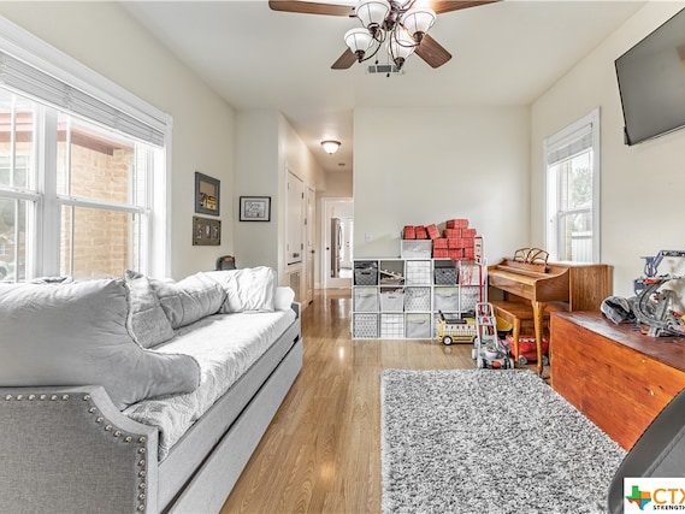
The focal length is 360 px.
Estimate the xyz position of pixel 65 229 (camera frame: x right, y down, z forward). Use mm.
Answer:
(-1716, -172, 2261)

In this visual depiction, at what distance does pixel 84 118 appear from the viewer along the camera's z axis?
2283 millimetres

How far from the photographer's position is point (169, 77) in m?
3.17

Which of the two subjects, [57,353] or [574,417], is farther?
[574,417]

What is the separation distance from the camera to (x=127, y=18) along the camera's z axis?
2.64 metres

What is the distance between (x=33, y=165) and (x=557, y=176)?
4.50 metres

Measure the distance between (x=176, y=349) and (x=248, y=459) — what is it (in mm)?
686

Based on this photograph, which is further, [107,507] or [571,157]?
[571,157]

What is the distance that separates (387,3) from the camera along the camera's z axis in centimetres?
194

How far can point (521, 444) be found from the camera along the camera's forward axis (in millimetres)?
1937

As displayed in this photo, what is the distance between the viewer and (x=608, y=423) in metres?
2.04

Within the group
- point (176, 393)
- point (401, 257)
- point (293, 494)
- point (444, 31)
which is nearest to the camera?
point (176, 393)

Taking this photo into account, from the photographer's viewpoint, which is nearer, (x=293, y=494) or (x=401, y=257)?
(x=293, y=494)

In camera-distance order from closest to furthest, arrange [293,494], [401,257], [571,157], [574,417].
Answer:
1. [293,494]
2. [574,417]
3. [571,157]
4. [401,257]

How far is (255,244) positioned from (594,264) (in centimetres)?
365

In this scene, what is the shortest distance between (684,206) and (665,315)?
71 centimetres

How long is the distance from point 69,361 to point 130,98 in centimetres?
229

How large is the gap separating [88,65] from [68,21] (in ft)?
0.78

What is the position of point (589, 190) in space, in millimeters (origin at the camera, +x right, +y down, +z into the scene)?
(2311, -621, 3373)

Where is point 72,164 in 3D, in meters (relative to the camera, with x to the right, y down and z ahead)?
(-1.72, -0.59, 2.32)

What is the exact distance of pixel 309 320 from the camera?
5.32 meters

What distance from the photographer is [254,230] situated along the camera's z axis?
4.65 m

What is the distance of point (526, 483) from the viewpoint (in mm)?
1625
